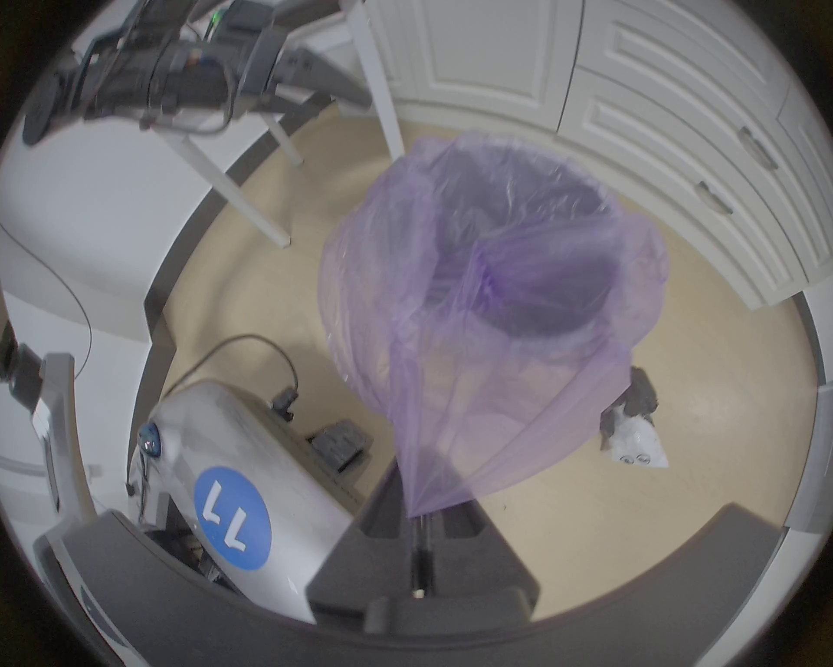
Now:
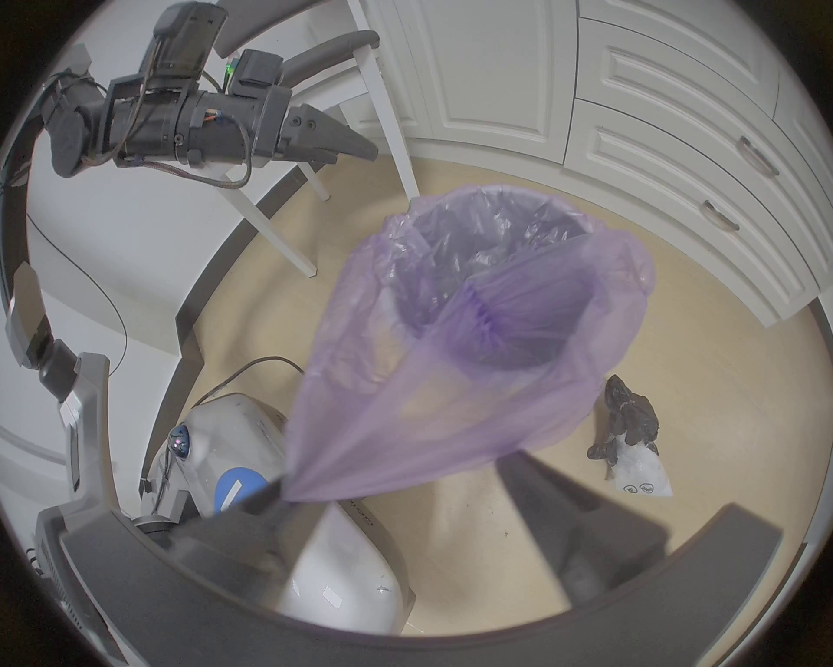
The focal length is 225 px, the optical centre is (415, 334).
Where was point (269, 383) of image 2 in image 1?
[245, 365]
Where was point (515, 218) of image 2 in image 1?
[522, 177]
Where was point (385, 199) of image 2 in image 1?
[365, 162]
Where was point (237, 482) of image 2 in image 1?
[216, 484]
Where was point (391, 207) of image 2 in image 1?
[372, 170]
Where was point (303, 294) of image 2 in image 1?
[277, 265]
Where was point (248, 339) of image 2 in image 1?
[220, 318]
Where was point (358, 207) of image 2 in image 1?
[335, 170]
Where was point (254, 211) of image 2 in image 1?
[223, 179]
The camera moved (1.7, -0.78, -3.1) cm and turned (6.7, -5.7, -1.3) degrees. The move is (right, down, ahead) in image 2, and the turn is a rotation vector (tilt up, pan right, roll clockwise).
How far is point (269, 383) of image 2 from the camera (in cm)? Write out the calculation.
Match in image 1: (245, 365)
Lens distortion: too large to triangulate
Depth ≈ 51.5 cm
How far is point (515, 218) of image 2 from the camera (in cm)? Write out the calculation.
Match in image 1: (522, 177)
Lens distortion: too large to triangulate
Depth ≈ 23.0 cm
